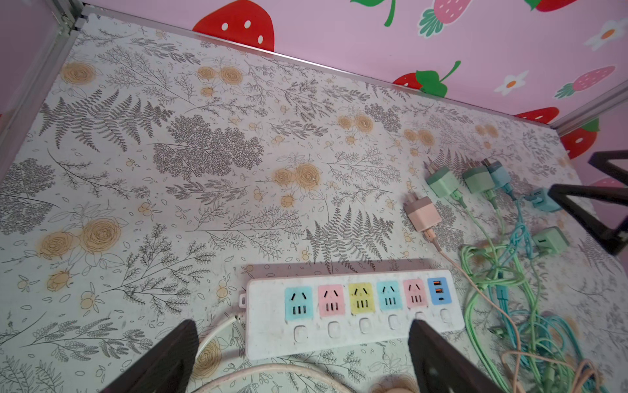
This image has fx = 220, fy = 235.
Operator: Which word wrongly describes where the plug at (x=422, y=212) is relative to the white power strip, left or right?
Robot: Left.
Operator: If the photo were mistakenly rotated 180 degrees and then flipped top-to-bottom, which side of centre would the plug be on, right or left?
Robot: Left.
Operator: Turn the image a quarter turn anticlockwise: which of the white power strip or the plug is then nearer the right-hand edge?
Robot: The white power strip.
